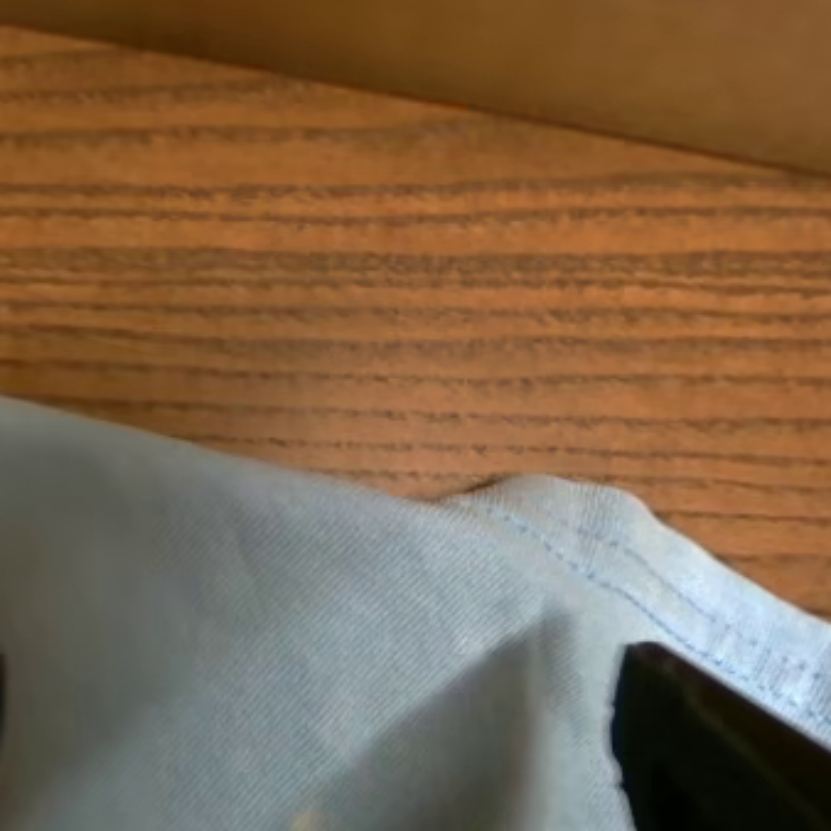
Input: how much to nudge the hand left or right for the blue fabric seen at (313, 655)
Report lengths in centimeters. Digits only. Positive means right.
Output: 0.1
Input: Guess how far the blue fabric seen at (313, 655) is from the lens. Report lengths in centimeters. Digits only.
Output: 11.7
